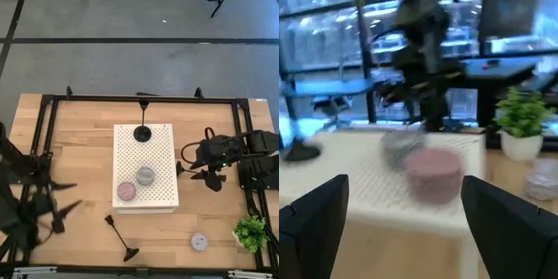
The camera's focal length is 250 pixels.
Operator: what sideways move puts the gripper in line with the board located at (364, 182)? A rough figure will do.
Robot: It's 32 millimeters to the left.
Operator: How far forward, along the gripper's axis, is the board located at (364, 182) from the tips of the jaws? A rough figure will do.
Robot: The board located at (364, 182) is 188 millimeters ahead.
